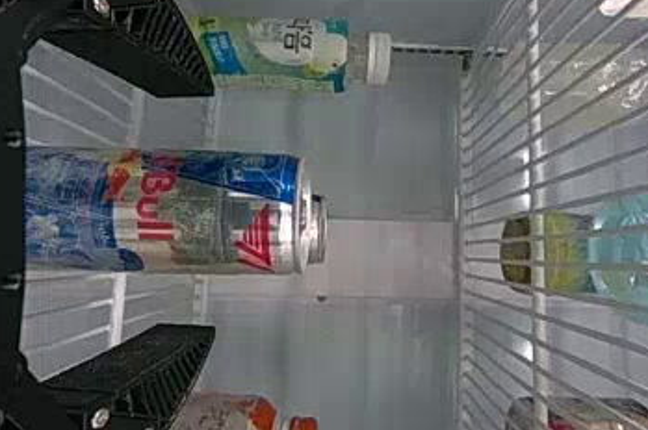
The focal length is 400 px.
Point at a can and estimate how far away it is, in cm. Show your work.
Location: (158, 212)
Edges: (165, 272), (169, 151)
Apparent size = sqrt((169 - 165)**2 + (272 - 151)**2) = 121 px
Real size ~ 4.8 cm
Distance from the camera = focal length * real size / apparent size = 400 * 4.8 / 121 = 15.9 cm
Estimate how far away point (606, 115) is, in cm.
31.4
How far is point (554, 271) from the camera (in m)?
0.27
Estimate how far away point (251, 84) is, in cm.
32.3
